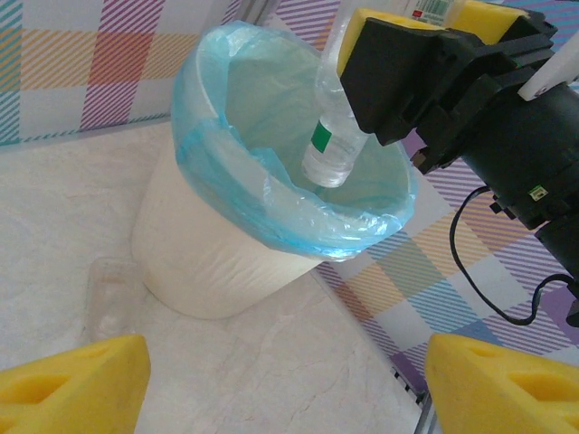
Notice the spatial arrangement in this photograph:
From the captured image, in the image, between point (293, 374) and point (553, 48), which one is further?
point (293, 374)

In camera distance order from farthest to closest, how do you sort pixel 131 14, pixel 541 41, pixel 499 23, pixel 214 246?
1. pixel 131 14
2. pixel 214 246
3. pixel 499 23
4. pixel 541 41

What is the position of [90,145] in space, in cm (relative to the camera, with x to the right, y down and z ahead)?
(-30.4, -11.5, 55.2)

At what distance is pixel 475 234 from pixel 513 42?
1.437 ft

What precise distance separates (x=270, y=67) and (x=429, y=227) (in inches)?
13.97

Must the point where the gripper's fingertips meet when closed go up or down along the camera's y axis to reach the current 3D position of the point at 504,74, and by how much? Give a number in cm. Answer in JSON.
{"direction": "up", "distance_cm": 9.7}

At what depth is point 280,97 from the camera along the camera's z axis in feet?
1.568

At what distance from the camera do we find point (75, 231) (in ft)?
1.532

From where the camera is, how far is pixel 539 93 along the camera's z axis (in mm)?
159

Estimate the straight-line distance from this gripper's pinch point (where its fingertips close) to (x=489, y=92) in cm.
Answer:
13.5

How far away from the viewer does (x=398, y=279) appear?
2.128 feet

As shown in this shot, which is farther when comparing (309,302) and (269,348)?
(309,302)

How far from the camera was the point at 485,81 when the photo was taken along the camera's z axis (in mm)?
148

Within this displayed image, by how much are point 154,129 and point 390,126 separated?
552 mm

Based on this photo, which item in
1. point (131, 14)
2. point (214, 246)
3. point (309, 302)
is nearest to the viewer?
point (214, 246)

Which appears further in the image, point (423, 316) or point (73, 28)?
point (423, 316)

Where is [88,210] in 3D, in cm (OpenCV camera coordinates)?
(-27.4, -1.1, 49.2)

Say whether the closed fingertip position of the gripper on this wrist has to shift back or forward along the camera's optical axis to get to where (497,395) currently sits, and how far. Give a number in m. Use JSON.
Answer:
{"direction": "back", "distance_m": 0.029}

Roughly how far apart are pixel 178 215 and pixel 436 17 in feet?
0.891

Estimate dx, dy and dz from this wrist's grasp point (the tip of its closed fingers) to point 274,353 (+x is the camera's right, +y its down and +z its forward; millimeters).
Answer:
(-15, 167, 434)

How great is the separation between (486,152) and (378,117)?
5.7 cm

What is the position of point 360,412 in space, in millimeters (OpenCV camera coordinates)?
(120, 306, 553)

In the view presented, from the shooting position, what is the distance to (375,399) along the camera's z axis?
1.914ft

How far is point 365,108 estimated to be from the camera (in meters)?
0.193

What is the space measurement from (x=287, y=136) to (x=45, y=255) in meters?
0.345

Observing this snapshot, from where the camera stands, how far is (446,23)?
0.221 metres

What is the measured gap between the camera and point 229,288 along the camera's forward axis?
1.340 ft
